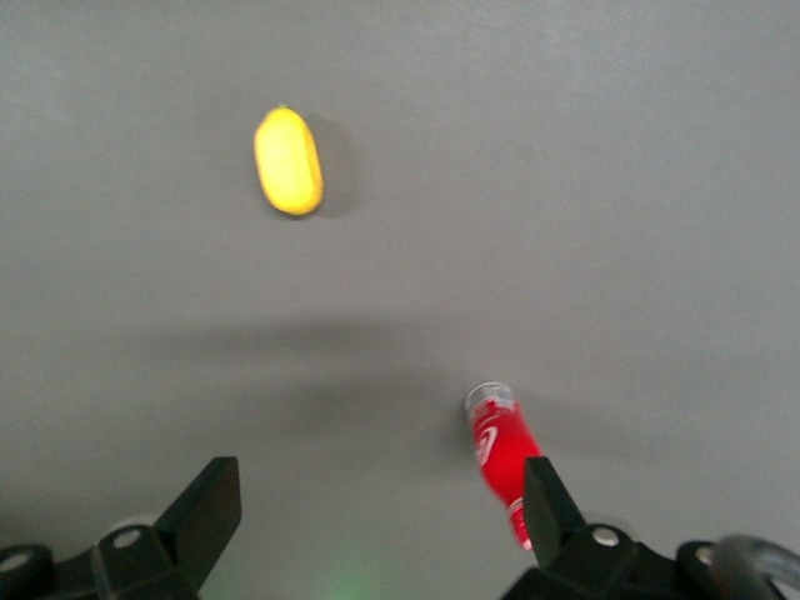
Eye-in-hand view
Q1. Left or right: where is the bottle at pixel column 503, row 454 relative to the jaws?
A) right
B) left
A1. A) right

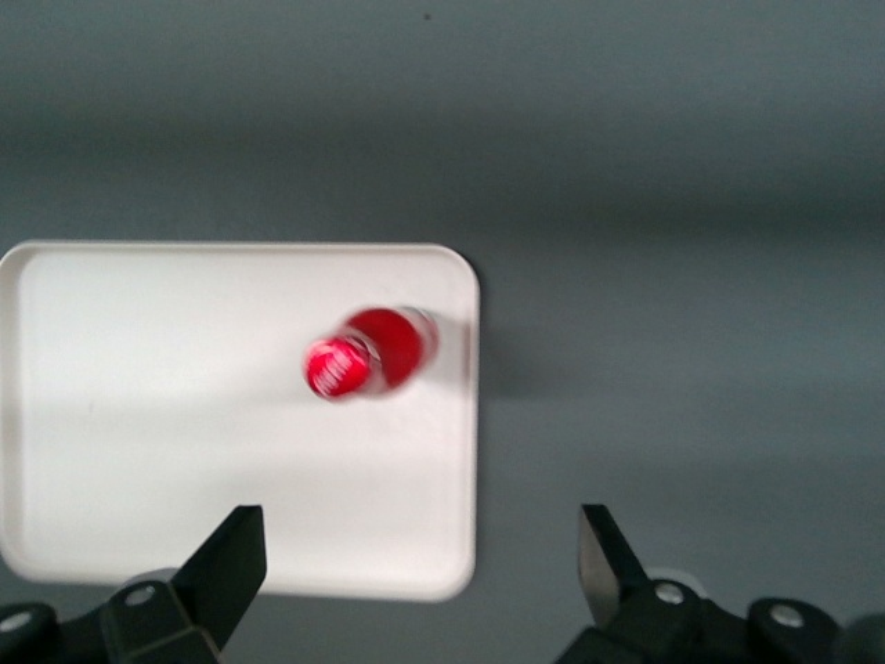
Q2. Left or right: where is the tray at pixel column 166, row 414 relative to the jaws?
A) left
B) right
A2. A) left

